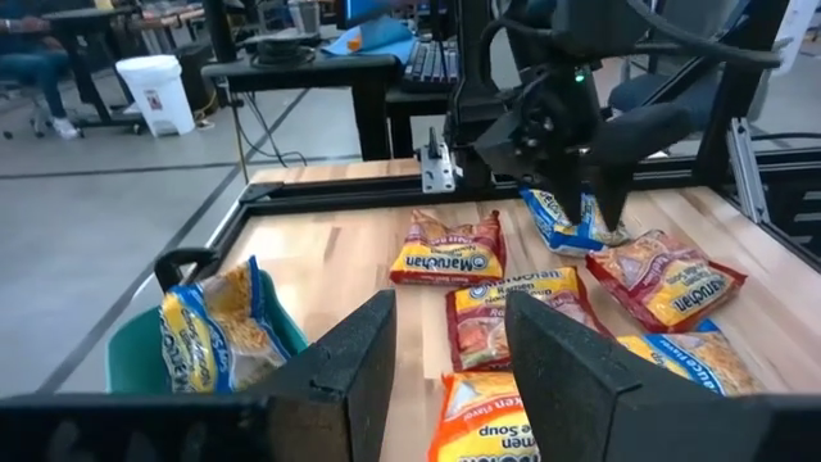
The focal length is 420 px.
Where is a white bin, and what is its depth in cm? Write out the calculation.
Position in the image: (158, 93)
Edge pixels: (146, 57), (164, 132)
Size in pixels = √((164 - 146)² + (132 - 57)²) = 77 px
True size ≈ 60.5 cm
Depth = focal length · true size / size in pixels = 420 · 60.5 / 77 = 330.0 cm
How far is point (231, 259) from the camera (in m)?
0.57
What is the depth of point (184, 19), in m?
4.16
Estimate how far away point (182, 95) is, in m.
3.48
